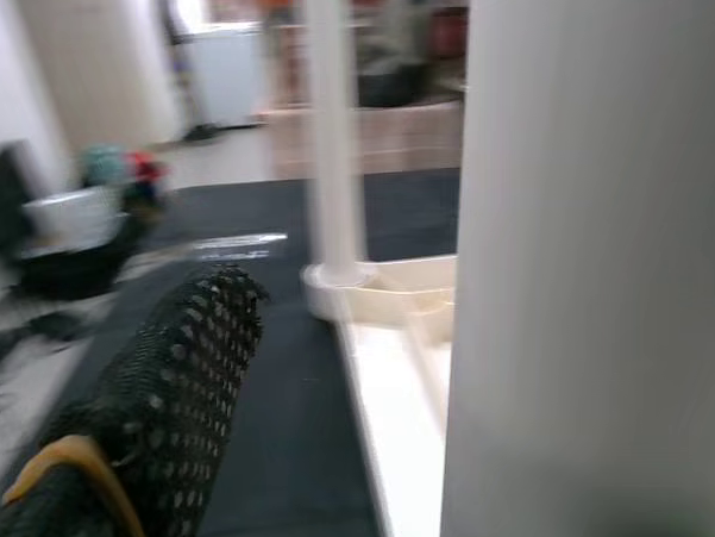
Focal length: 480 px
Query: What depth does the camera see pixel (51, 499) at? Round it. Tell me briefly.
Result: Approximately 0.08 m.
Query: Straight-line distance, pixel (543, 72) to pixel (236, 242)? Round it. Tell me briefly.
Result: approx 0.52 m
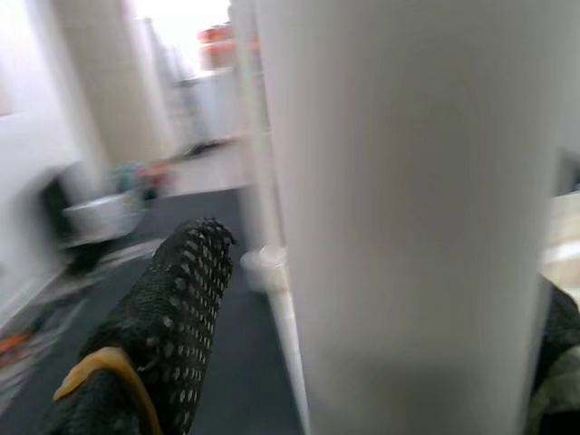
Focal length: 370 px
Query: What depth does the camera see the white table leg seen at (398, 208) at? Round it. Tell me briefly.
Result: Approximately 0.05 m.
Query: Straight-line distance, the white table leg seen at (398, 208) to pixel (505, 130)? Round it. Tell me briefly.
Result: approx 0.02 m
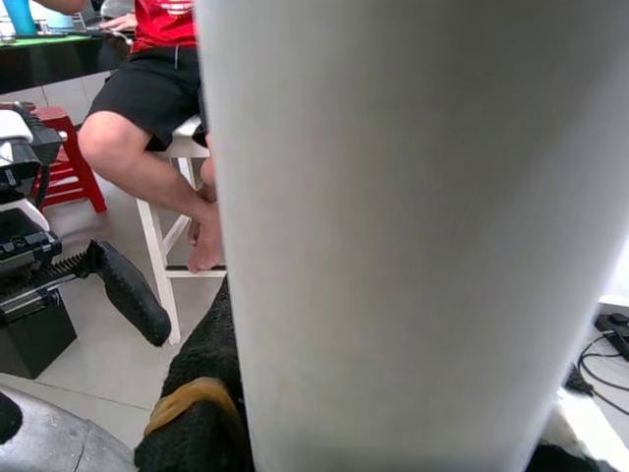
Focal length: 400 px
Query: What depth does the camera see the white leg seen at (393, 225) at? Round it. Tell me briefly.
Result: Approximately 0.07 m.
Query: Straight-line distance, the seated person seen at (156, 108) to pixel (491, 217)? Round it. Tell me briefly.
Result: approx 0.92 m
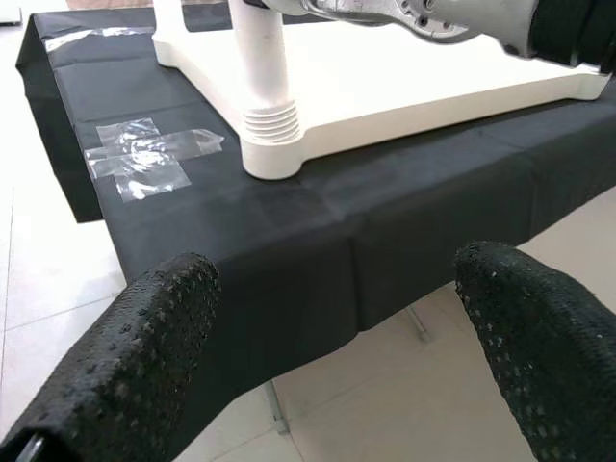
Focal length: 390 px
Query: What depth does the camera see pixel (72, 314) at? Round it. Tell me briefly.
Result: Approximately 1.04 m.
Query: Straight-line distance, the ribbed socket seen at (269, 144) to pixel (230, 389)? Round it. Tell me briefly.
Result: approx 0.18 m
